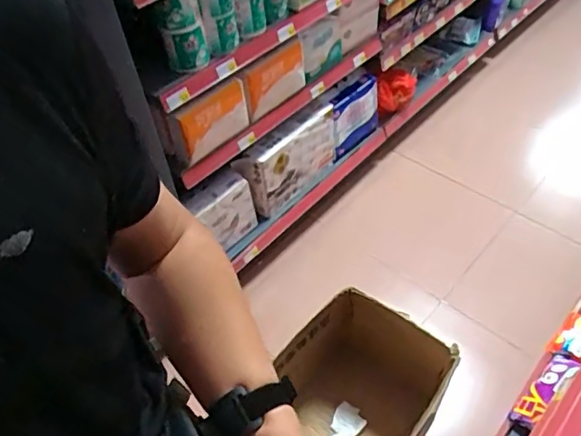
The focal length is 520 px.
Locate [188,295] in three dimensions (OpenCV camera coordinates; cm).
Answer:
(-8.6, 6.5, 44.1)

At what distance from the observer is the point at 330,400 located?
101.5 cm

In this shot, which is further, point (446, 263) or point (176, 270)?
point (446, 263)

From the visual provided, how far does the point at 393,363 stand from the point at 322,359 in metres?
0.143

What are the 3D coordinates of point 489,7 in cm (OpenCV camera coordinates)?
(91.5, -96.9, 239.7)

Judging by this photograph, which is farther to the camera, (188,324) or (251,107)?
(251,107)

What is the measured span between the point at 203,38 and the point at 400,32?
914 mm

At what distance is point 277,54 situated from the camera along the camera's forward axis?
55.25 inches

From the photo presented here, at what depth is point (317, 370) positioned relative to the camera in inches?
40.83

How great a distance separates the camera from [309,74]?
156.4 cm

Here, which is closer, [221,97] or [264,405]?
[264,405]

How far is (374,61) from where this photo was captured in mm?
1881

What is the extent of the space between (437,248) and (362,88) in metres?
0.758

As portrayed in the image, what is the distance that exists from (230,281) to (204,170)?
97.7 cm

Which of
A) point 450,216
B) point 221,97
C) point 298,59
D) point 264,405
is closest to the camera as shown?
point 264,405

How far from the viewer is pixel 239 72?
1.339 m

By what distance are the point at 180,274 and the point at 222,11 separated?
0.898 meters

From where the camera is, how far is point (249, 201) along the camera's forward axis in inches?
65.22

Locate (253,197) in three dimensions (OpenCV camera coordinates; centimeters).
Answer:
(-11.9, -6.6, 165.8)

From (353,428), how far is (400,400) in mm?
105

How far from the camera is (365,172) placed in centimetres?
221.5

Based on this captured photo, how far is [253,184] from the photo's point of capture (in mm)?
1629

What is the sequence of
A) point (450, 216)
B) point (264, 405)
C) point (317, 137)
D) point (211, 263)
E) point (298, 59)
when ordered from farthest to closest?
point (450, 216), point (317, 137), point (298, 59), point (211, 263), point (264, 405)
